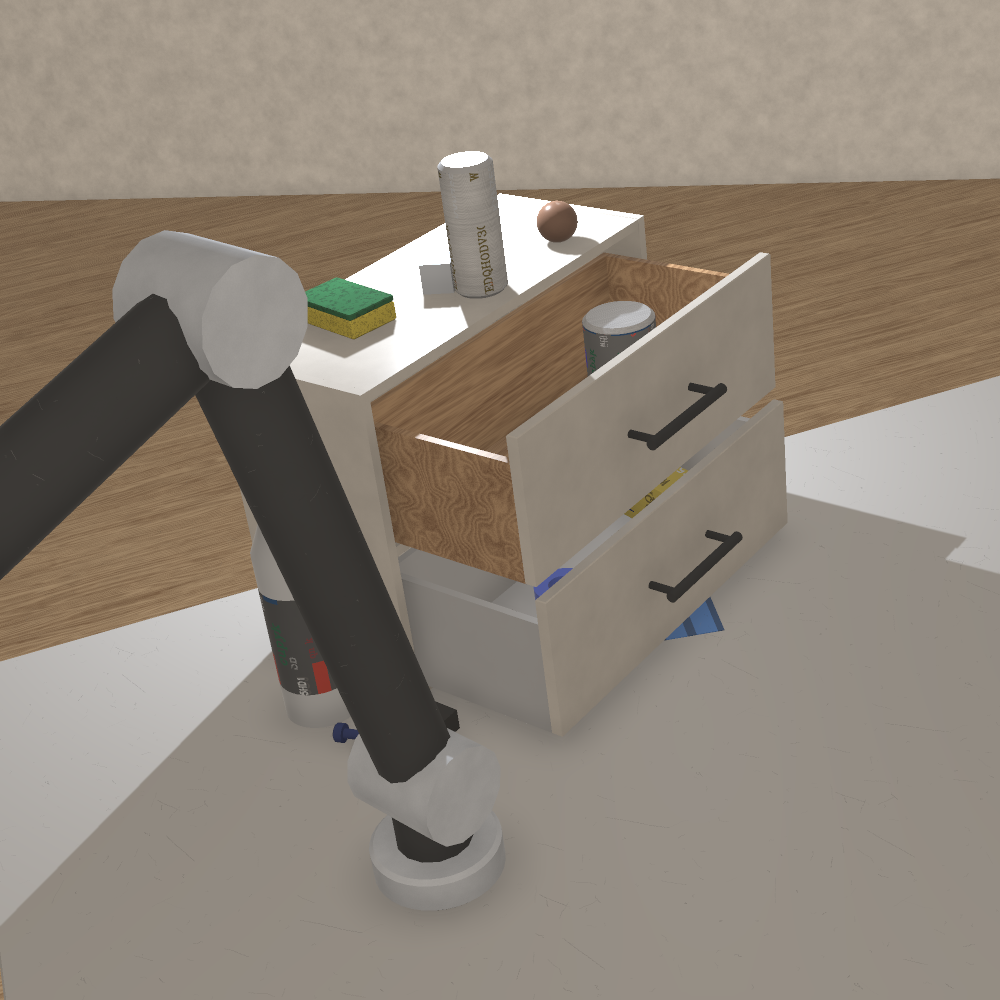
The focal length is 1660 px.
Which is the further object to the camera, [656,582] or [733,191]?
[733,191]

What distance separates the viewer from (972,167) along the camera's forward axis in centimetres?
463.2

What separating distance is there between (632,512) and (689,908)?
596 millimetres

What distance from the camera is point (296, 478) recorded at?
3.749 feet

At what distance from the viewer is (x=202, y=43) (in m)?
5.030

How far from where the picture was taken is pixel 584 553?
1.815 metres

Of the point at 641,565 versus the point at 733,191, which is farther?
the point at 733,191

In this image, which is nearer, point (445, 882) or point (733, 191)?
point (445, 882)

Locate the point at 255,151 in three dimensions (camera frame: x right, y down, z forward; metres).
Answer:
(-0.761, -1.085, 5.173)

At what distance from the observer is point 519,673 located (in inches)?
60.83

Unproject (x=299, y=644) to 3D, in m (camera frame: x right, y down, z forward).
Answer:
(-0.190, 0.137, 1.573)

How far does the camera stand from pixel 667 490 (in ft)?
5.300

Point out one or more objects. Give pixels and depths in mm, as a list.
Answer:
- sponge (348, 308): 1577 mm
- ball (557, 221): 1700 mm

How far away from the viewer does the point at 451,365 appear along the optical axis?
162.1cm

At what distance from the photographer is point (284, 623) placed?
156.4 cm

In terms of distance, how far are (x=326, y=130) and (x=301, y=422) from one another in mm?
4106

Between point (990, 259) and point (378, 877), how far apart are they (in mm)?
3202

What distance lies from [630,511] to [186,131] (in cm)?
370.9
